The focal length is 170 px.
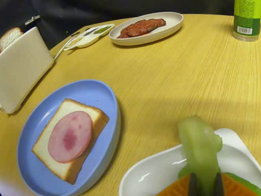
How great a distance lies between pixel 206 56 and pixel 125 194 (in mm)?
288

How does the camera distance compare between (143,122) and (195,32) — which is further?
(195,32)

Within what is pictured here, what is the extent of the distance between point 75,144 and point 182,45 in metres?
0.30

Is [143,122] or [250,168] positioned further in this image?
[143,122]

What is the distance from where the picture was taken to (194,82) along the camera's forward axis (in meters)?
0.24

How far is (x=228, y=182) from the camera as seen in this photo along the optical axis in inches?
3.91

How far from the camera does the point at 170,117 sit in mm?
207

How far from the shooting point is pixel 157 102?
0.23 metres

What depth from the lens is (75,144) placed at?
0.652 feet

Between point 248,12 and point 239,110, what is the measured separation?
242mm

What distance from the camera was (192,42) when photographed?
0.35m

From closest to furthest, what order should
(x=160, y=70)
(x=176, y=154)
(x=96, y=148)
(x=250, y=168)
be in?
1. (x=250, y=168)
2. (x=176, y=154)
3. (x=96, y=148)
4. (x=160, y=70)

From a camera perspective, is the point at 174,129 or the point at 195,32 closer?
the point at 174,129

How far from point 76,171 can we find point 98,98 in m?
0.13

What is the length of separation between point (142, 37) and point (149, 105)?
20.9 centimetres

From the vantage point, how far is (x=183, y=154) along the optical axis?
0.16 m

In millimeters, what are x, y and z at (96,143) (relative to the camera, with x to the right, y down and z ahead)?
(-48, 63, 212)

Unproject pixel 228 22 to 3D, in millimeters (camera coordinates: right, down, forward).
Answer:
(251, -261, 393)

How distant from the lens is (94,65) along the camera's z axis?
1.289 ft

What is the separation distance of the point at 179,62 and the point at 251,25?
18.0cm

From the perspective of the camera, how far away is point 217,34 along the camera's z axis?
1.154 feet

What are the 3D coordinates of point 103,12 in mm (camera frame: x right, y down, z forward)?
(-180, -453, 732)

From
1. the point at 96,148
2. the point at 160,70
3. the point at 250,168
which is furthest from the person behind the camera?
the point at 160,70
